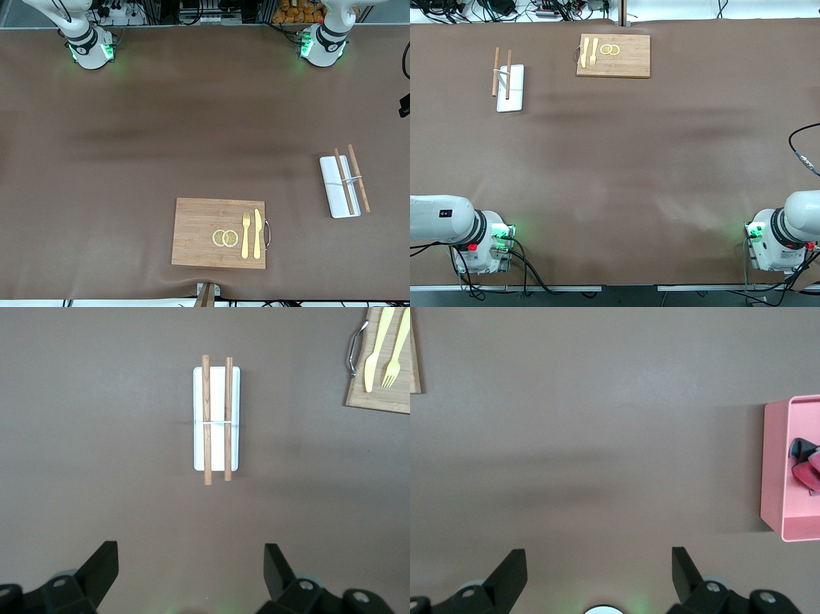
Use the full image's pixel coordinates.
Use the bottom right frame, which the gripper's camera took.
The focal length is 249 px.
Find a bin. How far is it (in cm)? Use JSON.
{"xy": [772, 467], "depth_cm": 58.5}
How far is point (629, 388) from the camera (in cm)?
59.2
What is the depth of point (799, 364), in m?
0.580
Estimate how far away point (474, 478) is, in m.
0.631
